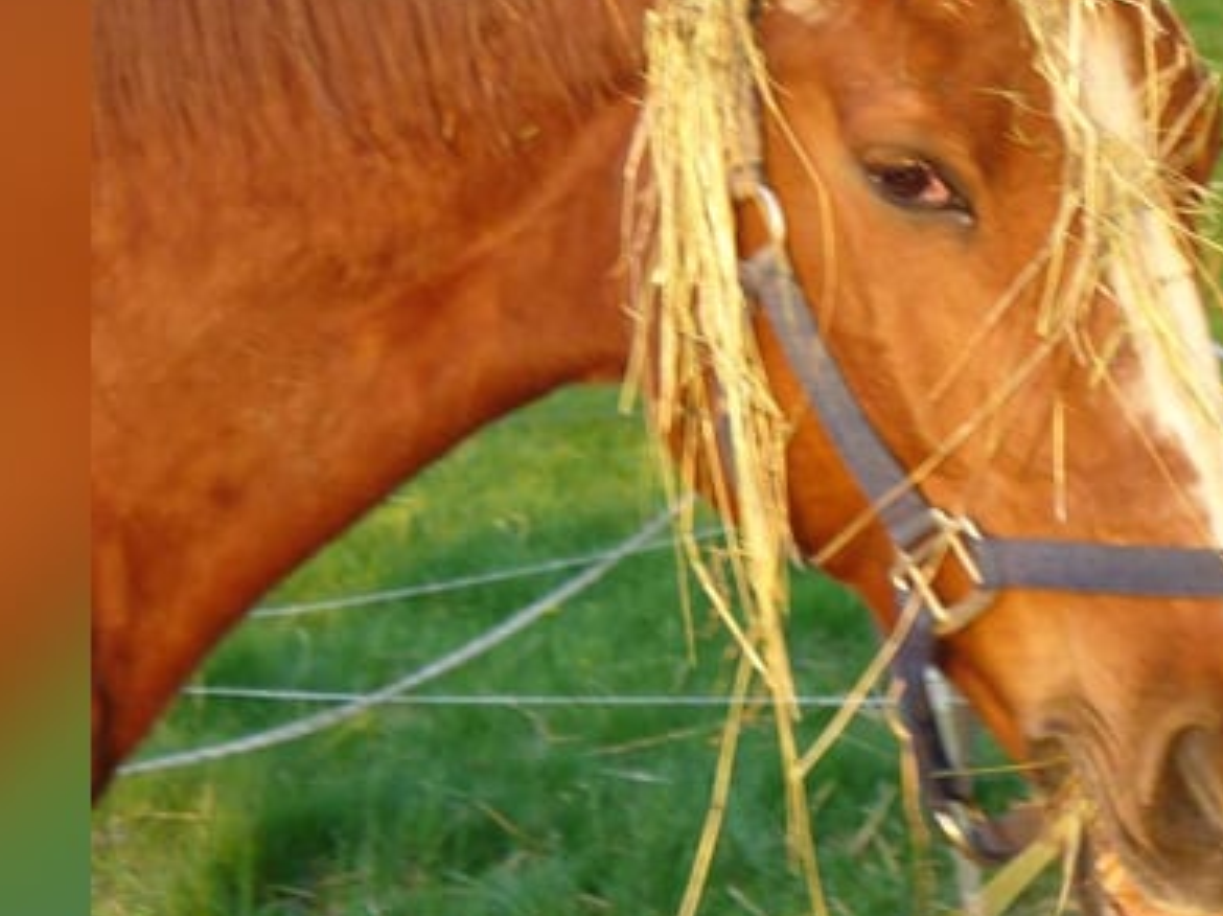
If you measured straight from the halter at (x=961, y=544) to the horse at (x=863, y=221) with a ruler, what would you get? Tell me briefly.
It's about 0.6 ft.
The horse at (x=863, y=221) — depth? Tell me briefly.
I'd say 5.8 ft.
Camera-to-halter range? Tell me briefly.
Somewhere near 5.8 ft.
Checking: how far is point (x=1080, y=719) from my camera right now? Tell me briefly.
Close to 5.8 ft.
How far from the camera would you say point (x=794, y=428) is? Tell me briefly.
The depth is 5.9 ft.
